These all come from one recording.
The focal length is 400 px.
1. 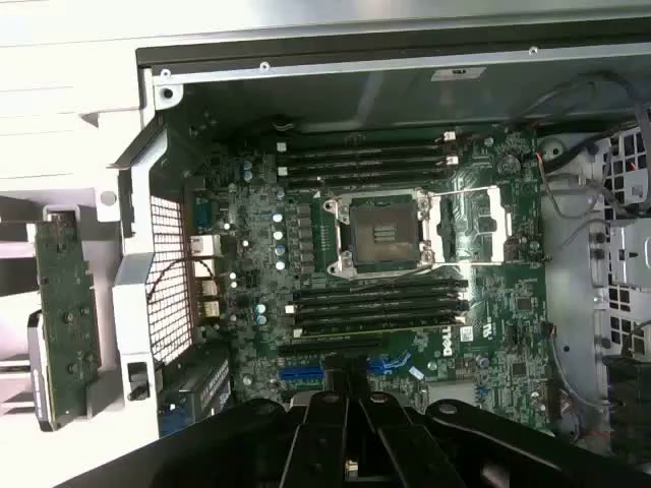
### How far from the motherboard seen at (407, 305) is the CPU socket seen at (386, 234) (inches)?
about 2.6in

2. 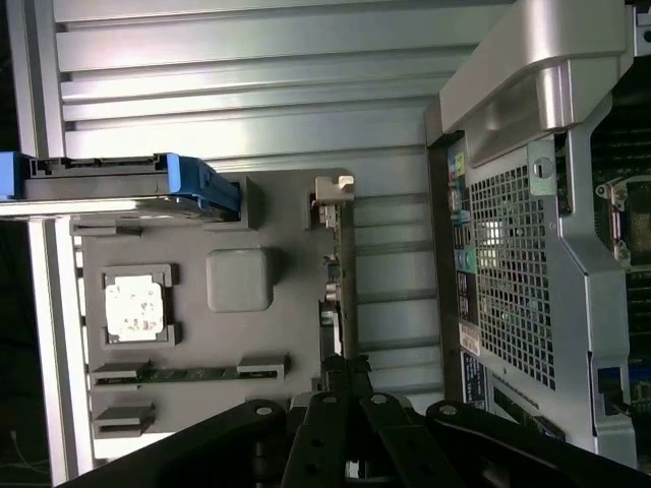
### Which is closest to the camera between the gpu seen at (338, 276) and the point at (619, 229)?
the gpu seen at (338, 276)

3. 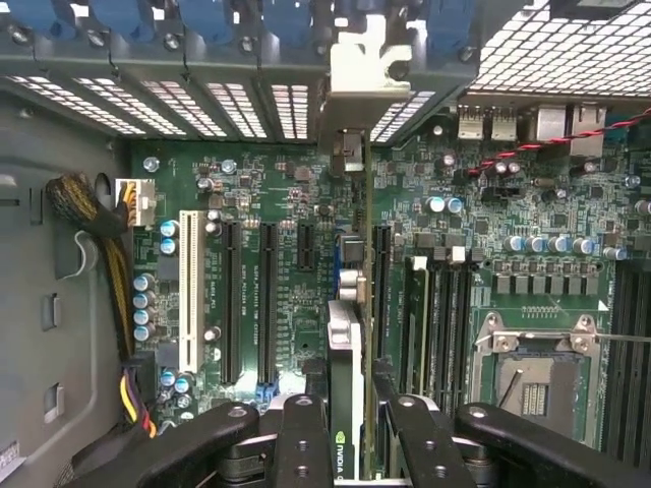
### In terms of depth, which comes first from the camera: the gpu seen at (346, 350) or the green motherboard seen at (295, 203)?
the gpu

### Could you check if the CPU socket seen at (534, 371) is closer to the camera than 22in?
yes

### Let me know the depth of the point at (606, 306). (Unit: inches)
about 9.1in

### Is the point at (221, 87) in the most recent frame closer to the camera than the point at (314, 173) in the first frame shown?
yes

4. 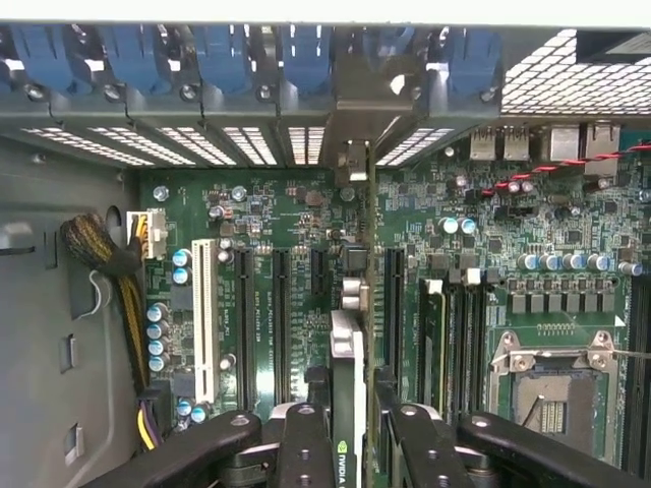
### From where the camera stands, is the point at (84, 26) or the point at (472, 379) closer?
the point at (84, 26)

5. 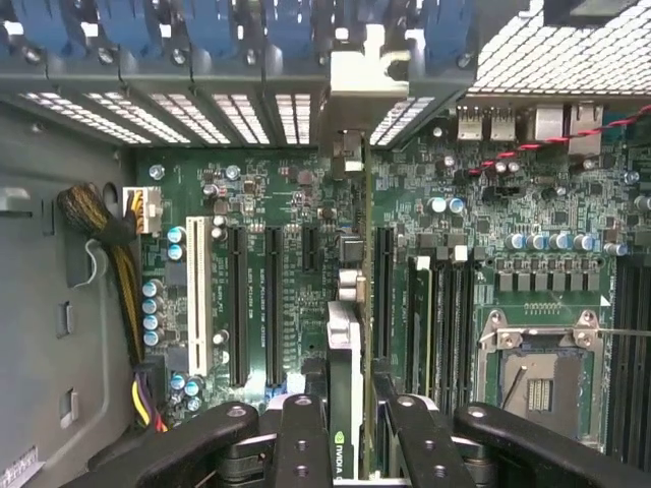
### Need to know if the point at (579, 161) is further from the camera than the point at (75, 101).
yes

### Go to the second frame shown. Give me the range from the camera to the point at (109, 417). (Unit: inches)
about 11.9in

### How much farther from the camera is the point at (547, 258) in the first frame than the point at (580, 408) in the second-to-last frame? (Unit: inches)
4.9in

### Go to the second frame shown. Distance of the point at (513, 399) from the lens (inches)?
about 10.5in

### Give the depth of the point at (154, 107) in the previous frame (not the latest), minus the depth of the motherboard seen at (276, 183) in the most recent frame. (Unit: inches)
-4.6in

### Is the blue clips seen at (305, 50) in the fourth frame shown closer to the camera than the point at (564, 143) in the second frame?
yes

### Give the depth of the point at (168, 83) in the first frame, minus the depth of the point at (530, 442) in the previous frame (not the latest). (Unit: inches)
4.3in

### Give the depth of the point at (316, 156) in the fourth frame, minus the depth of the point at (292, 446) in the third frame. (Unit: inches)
3.8in

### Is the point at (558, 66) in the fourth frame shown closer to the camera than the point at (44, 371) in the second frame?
yes

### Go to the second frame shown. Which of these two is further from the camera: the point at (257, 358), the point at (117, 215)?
the point at (257, 358)

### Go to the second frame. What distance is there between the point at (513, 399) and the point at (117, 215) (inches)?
about 10.5in

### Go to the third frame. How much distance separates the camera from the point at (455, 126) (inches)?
about 8.5in

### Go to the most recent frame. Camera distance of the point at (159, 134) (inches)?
about 7.3in

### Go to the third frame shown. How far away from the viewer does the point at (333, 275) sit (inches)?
about 8.8in

